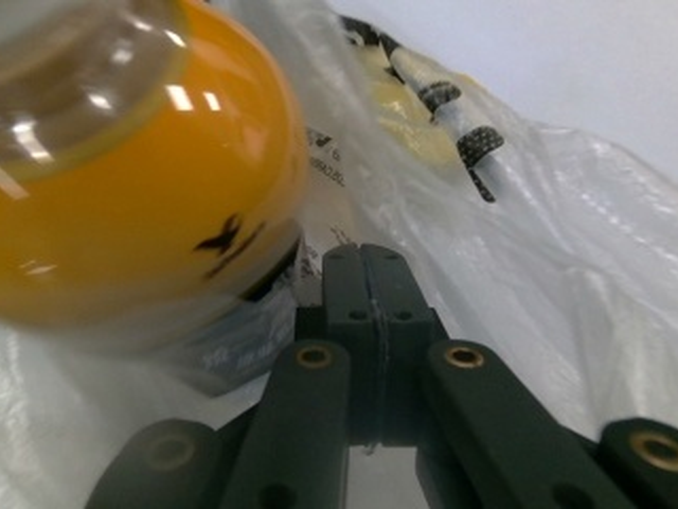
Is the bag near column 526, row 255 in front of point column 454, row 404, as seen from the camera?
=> No
